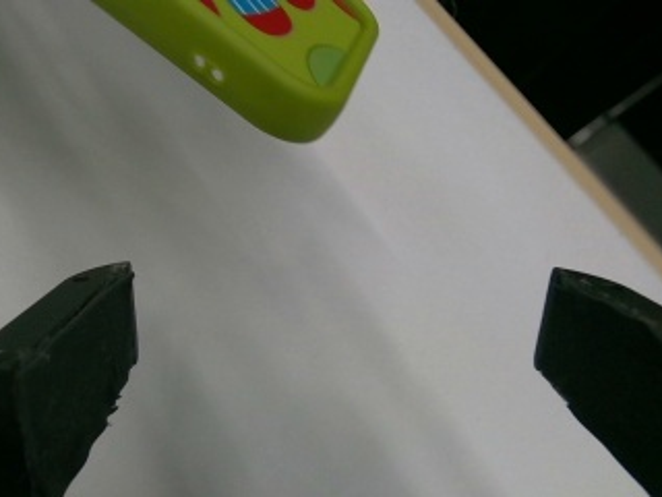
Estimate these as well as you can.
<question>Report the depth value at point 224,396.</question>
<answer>15.0 cm.</answer>
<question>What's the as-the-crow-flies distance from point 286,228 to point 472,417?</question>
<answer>11.5 cm.</answer>
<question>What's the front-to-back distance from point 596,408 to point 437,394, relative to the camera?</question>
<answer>11.5 cm.</answer>
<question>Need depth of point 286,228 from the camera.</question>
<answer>19.9 cm.</answer>
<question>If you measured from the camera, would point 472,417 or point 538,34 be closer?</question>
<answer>Point 472,417.</answer>
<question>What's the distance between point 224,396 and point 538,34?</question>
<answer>146.5 cm.</answer>
